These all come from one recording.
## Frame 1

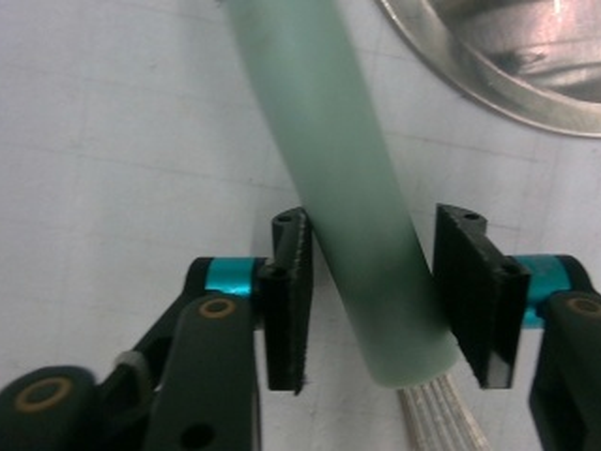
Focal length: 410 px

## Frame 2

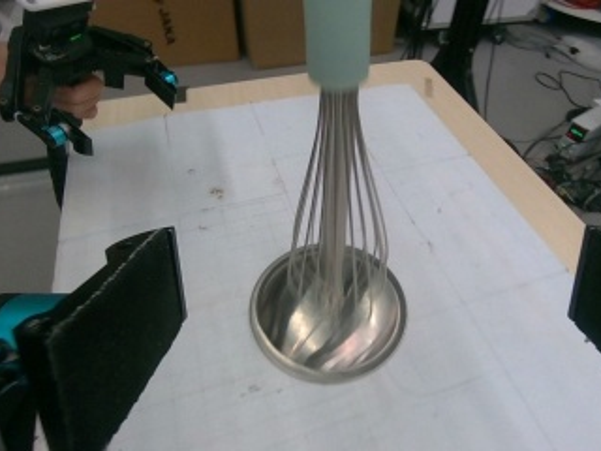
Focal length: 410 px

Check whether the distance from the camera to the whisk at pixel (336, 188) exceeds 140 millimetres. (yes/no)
yes
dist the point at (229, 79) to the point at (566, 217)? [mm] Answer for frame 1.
100 millimetres
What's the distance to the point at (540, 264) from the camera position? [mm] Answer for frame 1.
74 millimetres
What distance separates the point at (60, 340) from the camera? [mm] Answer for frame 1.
113 millimetres
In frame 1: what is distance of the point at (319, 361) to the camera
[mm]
114 millimetres
